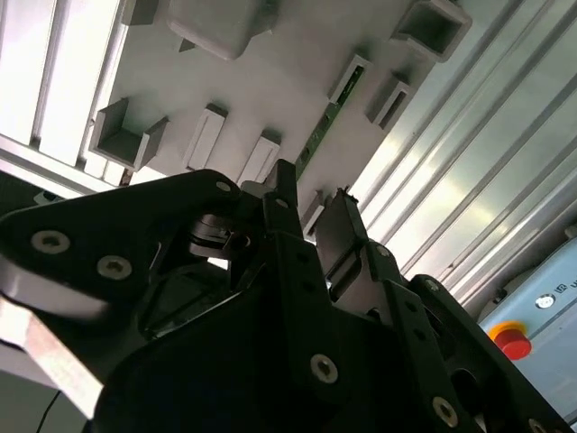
Is the spot at pixel (x=426, y=364) less than 20 cm away from where the picture was taken? Write 1 for yes and 0 for no.

1

At what distance from the camera does the spot at pixel (x=49, y=183) appear?

~32.3 cm

For this image, determine the depth of the spot at pixel (x=367, y=82).

~26.6 cm

How far back from the lens is the spot at pixel (x=484, y=170)?

~30.7 cm

Estimate how far from the lens the spot at pixel (x=467, y=215) is.

~32.9 cm

